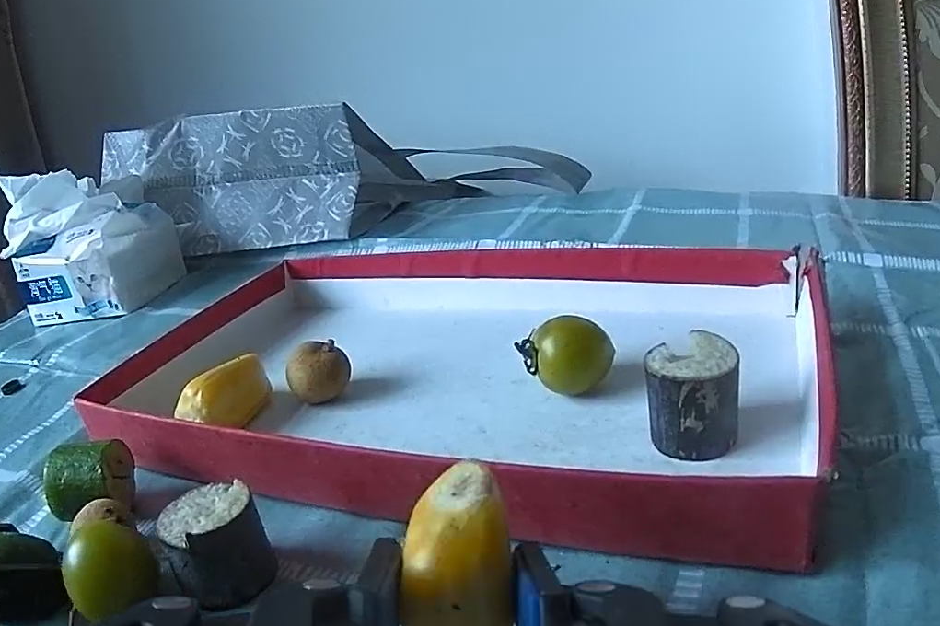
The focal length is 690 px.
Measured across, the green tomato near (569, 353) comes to 0.03 metres.
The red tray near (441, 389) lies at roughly 0.31 metres from the camera.
